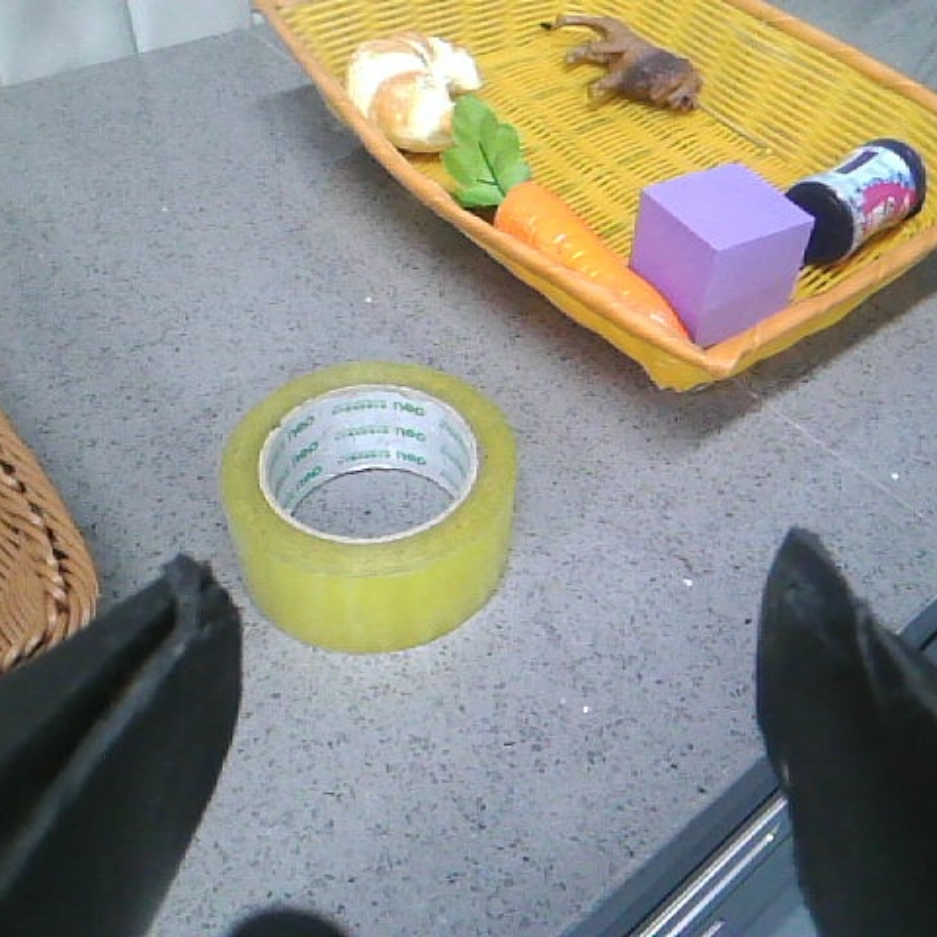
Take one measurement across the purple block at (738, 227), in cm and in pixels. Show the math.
Real size: about 7.5 cm
Opposite edges: (661, 292), (781, 192)
Size in the image = sqrt((781 - 661)^2 + (292 - 192)^2) = 156 px
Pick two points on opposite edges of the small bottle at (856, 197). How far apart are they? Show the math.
Real size: about 4.1 cm
Opposite edges: (838, 165), (875, 232)
Size in the image = sqrt((875 - 838)^2 + (232 - 165)^2) = 77 px
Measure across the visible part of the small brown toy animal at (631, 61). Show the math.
Real size: about 8.9 cm
Opposite edges: (568, 51), (697, 72)
Size in the image = sqrt((697 - 568)^2 + (72 - 51)^2) = 131 px
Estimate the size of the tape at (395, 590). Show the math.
Real size: about 11.9 cm
Opposite edges: (367, 362), (367, 651)
Size in the image = 651 - 362 = 289 px
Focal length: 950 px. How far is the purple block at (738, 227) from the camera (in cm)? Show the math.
Depth = focal length * real size / size in the image = 950 * 7.5 / 156 = 45.7 cm
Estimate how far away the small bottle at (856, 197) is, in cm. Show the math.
Depth = focal length * real size / size in the image = 950 * 4.1 / 77 = 50.6 cm
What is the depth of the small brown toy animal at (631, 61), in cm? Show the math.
Depth = focal length * real size / size in the image = 950 * 8.9 / 131 = 64.5 cm
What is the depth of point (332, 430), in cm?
39.8
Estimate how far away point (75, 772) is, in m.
0.075
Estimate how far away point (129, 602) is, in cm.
9.3
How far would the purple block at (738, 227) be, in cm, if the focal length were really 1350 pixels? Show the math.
Depth = focal length * real size / size in the image = 1350 * 7.5 / 156 = 64.9 cm
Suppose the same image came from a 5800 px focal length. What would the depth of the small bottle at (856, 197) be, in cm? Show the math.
Depth = focal length * real size / size in the image = 5800 * 4.1 / 77 = 308.8 cm
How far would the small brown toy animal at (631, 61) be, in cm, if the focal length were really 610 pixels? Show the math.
Depth = focal length * real size / size in the image = 610 * 8.9 / 131 = 41.4 cm
